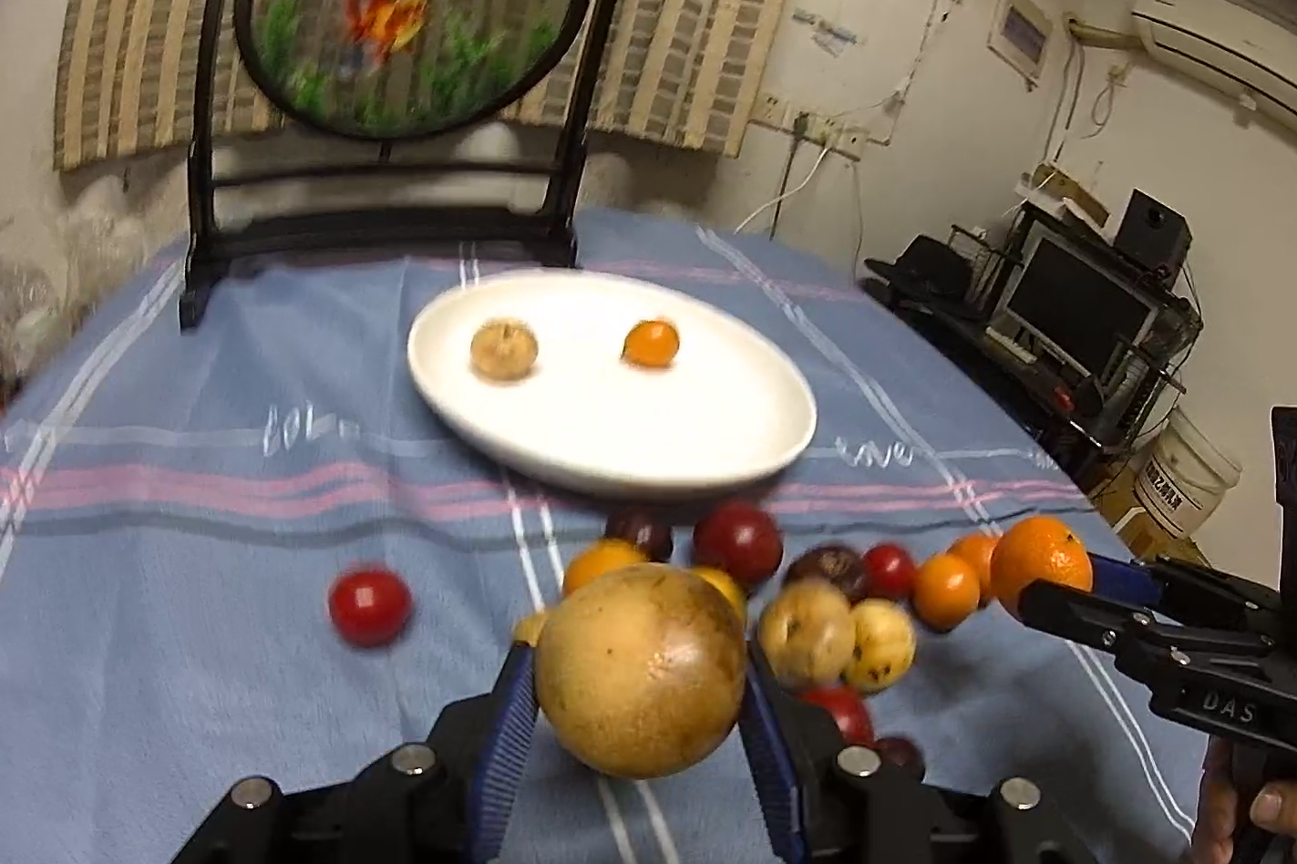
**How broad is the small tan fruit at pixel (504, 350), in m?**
0.042 m.

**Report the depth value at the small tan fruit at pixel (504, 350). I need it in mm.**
316 mm.

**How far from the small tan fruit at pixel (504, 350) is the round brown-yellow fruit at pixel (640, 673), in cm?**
25.9 cm.

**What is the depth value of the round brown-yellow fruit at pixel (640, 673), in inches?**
4.1 in.

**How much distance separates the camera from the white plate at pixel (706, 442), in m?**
0.334 m.

